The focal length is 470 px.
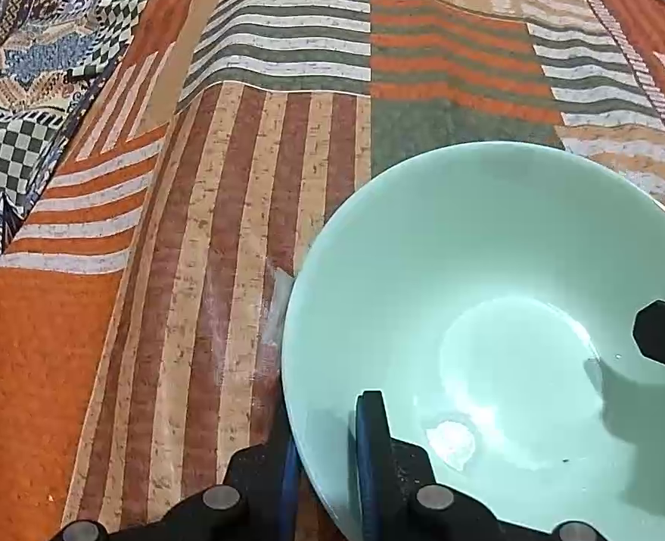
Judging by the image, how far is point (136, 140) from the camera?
0.261 m

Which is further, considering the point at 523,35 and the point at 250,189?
the point at 523,35

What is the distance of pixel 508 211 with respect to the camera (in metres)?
0.155

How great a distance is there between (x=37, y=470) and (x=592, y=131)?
333mm

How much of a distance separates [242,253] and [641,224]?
15.3 cm

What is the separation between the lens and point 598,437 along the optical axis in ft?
0.456

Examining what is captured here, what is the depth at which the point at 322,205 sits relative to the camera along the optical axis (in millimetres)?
200

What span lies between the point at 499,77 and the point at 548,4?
13.1 cm

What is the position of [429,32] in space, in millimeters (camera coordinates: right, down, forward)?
(62, -153, 268)

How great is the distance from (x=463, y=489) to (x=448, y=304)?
6.3cm

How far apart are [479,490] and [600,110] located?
0.774 ft

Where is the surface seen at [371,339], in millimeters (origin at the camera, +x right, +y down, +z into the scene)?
(12, 21, 139)

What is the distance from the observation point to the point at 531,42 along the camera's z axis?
281mm

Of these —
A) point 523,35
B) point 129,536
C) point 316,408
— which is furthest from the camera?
point 523,35

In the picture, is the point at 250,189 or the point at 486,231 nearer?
the point at 486,231

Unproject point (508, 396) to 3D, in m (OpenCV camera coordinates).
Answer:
(0.061, 0.043, 0.149)

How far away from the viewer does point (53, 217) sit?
0.789 ft

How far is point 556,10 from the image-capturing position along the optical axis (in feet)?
0.987

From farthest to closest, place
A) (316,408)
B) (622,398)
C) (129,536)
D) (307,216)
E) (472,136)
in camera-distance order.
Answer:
(472,136) > (307,216) > (622,398) > (316,408) > (129,536)

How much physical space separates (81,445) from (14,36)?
576 millimetres

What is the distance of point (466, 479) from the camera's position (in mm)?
136

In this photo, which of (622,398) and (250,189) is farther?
(250,189)

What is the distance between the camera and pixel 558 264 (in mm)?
158
